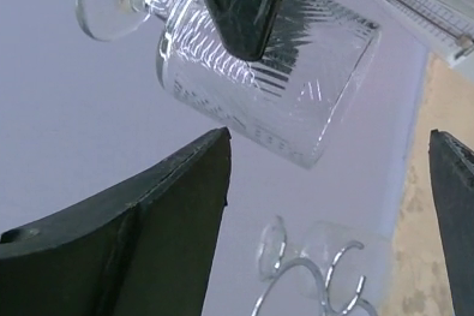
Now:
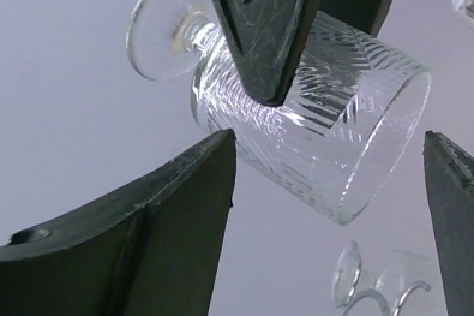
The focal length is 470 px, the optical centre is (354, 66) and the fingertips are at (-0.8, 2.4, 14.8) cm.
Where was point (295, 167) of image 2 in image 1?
[268, 123]
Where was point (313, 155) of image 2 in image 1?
[286, 111]
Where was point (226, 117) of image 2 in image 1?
[198, 76]
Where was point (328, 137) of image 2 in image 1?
[299, 95]
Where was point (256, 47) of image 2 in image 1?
[235, 5]
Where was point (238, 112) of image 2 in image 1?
[213, 70]
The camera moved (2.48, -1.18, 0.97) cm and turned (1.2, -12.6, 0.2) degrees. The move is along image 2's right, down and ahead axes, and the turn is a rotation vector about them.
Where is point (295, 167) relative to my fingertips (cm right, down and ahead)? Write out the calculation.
Match in image 1: (268, 123)
Lens distortion: small
Corrected for the turn = (268, 123) rotated by (-1.2, 12.6, -0.2) degrees = (372, 132)
Shift in x = 372 - 295 = 77 px
Pixels from centre = 372 - 354 = 18 px
Depth = (focal length * move right - pixels from centre * move ahead) / shift = (470 * 2.48 - 18 * 0.97) / 77 = (1165.6 - 17.46) / 77 = 1148.14 / 77 = 14.9 cm
Right of the camera = (x - centre x) * depth / focal length = (295 - 354) * 14.9 / 470 = -1.9 cm
Down from the camera = (y - centre y) * depth / focal length = (167 - 66) * 14.9 / 470 = 3.2 cm
From the fingertips = (right, down, depth) - fingertips = (-1.9, 3.2, 14.9) - (-0.8, 2.4, 14.8) = (-1.1, 0.8, 0.1) cm
Between the fingers? yes
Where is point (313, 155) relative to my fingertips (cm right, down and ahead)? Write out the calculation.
Match in image 1: (286, 111)
Lens distortion: small
Corrected for the turn = (286, 111) rotated by (-1.2, 12.6, -0.2) degrees = (390, 121)
Shift in x = 390 - 313 = 77 px
Pixels from centre = 390 - 354 = 36 px
Depth = (focal length * move right - pixels from centre * move ahead) / shift = (470 * 2.48 - 36 * 0.97) / 77 = (1165.6 - 34.92) / 77 = 1130.68 / 77 = 14.7 cm
Right of the camera = (x - centre x) * depth / focal length = (313 - 354) * 14.7 / 470 = -1.3 cm
Down from the camera = (y - centre y) * depth / focal length = (155 - 66) * 14.7 / 470 = 2.8 cm
From the fingertips = (right, down, depth) - fingertips = (-1.3, 2.8, 14.7) - (-0.8, 2.4, 14.8) = (-0.5, 0.4, -0.1) cm
Between the fingers? yes
